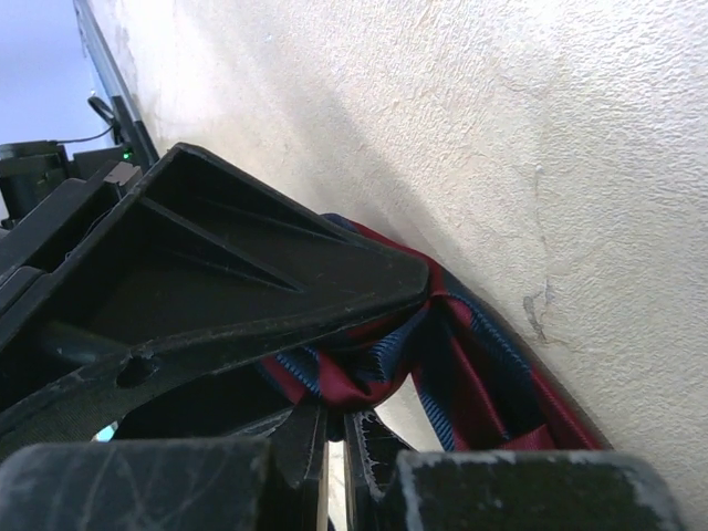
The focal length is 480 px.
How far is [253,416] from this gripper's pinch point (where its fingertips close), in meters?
0.028

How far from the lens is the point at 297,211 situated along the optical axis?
5.33 inches

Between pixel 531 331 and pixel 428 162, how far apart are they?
5.3cm

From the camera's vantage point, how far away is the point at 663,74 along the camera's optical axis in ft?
0.263

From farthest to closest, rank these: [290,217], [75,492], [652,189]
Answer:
[290,217] → [652,189] → [75,492]

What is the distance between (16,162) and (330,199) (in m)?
0.394

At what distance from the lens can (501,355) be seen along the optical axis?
125 mm

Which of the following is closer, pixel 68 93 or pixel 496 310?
pixel 496 310

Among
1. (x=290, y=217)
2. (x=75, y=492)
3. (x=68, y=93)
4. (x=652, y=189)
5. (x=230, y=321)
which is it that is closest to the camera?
(x=75, y=492)

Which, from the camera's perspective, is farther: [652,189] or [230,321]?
[230,321]

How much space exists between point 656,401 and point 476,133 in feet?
0.232

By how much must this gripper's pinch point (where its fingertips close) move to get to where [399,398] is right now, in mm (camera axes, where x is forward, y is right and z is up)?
(42, 23, -14)

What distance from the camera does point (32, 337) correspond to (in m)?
0.096

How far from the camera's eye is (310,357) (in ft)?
0.454

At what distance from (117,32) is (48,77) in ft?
0.982

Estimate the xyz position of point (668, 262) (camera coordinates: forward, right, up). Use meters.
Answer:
(0.087, 0.057, 0.000)

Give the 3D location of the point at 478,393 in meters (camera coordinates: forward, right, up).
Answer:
(0.131, 0.034, -0.035)

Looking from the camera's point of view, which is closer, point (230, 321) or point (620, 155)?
point (620, 155)

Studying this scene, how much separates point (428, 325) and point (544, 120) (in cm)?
6.5

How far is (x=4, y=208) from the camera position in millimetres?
433

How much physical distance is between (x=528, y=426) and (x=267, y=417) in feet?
0.249

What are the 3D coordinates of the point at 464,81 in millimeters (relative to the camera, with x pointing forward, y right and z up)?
(117, 27, 45)

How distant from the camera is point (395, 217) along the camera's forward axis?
15.7 centimetres

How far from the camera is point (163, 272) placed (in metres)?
0.123

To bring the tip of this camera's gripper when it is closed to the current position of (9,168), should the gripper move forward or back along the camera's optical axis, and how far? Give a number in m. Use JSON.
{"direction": "forward", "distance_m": 0.286}

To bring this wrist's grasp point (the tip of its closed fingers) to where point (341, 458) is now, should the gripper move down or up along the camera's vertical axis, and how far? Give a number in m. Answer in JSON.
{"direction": "down", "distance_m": 0.070}

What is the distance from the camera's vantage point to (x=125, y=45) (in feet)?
1.566
